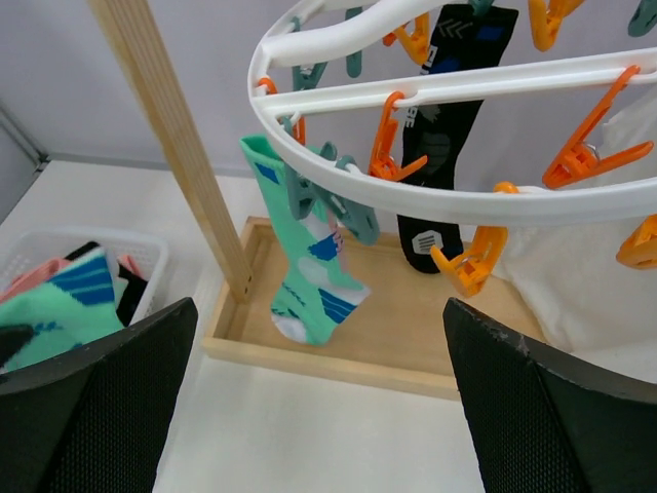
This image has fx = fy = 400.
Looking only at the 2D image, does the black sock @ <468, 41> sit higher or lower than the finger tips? Higher
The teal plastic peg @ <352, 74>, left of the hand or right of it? Right
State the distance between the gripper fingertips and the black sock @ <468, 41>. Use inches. 13.4 in
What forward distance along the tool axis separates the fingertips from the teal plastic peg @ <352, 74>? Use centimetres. 29.5 cm
